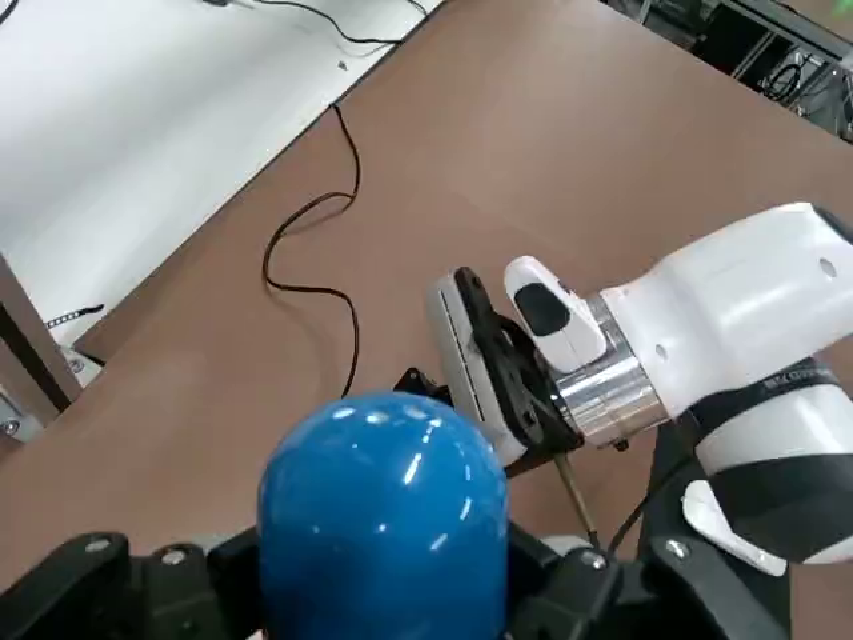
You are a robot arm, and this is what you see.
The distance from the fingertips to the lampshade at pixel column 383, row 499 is 54 mm.
